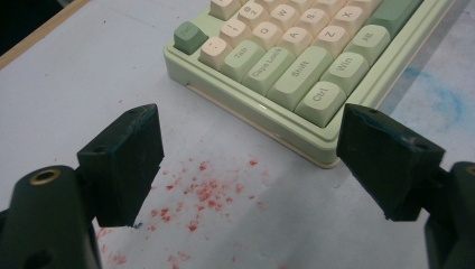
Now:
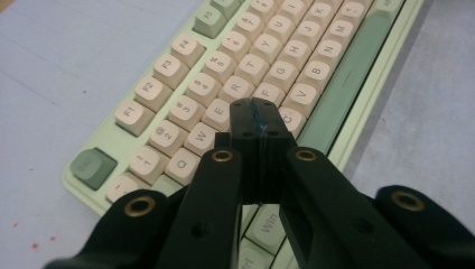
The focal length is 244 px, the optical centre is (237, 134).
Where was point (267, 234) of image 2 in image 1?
[342, 71]
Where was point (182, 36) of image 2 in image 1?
out of view
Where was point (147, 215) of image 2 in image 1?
on the gripper
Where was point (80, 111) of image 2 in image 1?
[173, 29]
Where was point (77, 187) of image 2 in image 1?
[176, 54]
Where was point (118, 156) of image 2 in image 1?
[209, 33]
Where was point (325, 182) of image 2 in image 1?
on the gripper
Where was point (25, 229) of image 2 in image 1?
[127, 104]
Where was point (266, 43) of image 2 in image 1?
out of view
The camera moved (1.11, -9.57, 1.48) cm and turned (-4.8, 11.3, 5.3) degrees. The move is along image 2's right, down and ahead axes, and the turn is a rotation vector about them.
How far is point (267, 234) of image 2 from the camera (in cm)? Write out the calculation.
In image 1: (342, 71)
Lens distortion: small
Without the rotation = (342, 71) rotated by (4.8, -11.3, -5.3) degrees = (284, 46)
Disparity in y = 46 - 234 = -188 px
Pixels from centre = 46 - 134 = -88 px
Depth = (focal length · move down - pixels from centre · move ahead) / disparity = (244 · (-9.57) - (-88) · 1.48) / (-188) = (-2335.08 - (-130.24)) / (-188) = -2204.84 / (-188) = 11.7 cm
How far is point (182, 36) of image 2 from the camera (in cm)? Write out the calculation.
In image 1: out of view, so can't triangulate
Estimated depth ≈ 16.2 cm
